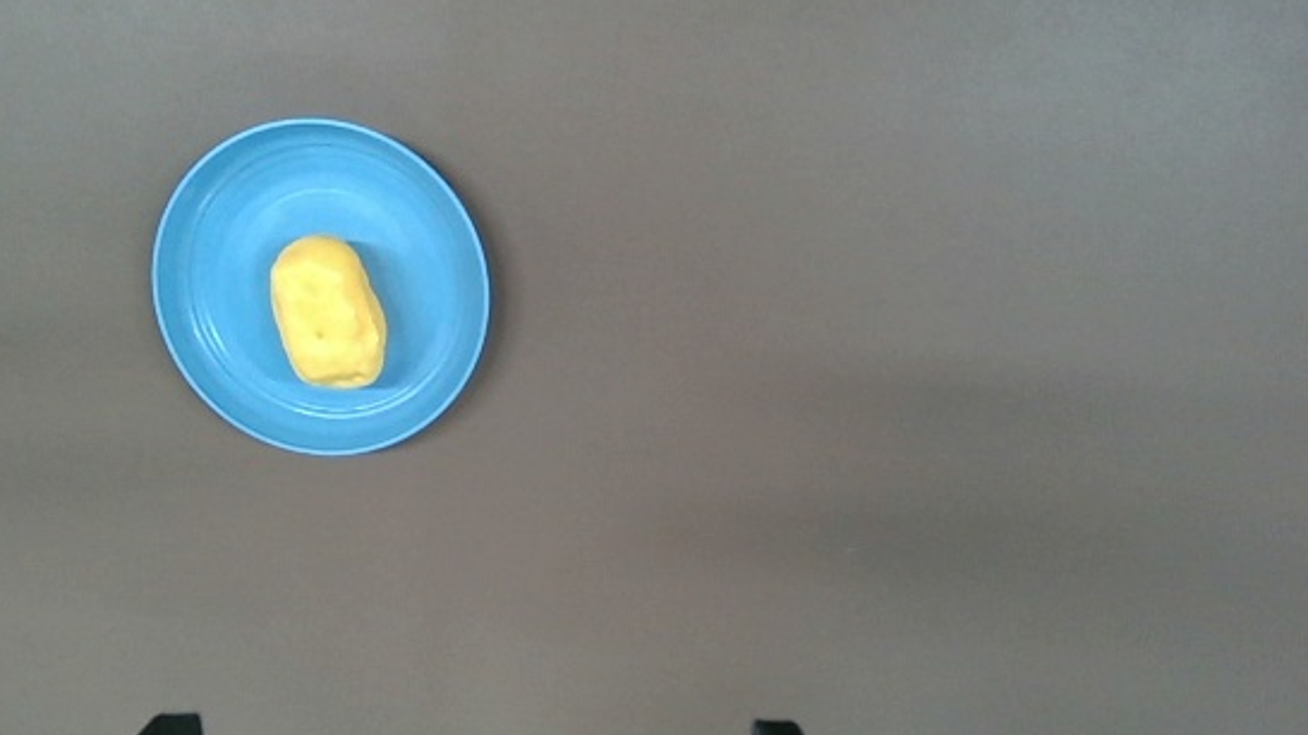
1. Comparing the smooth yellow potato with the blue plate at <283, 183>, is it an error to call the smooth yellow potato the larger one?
yes
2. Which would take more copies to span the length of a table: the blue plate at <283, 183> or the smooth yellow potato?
the smooth yellow potato
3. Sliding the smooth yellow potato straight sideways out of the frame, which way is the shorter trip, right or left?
left
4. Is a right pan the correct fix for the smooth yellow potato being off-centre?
no
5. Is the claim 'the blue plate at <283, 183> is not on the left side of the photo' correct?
no
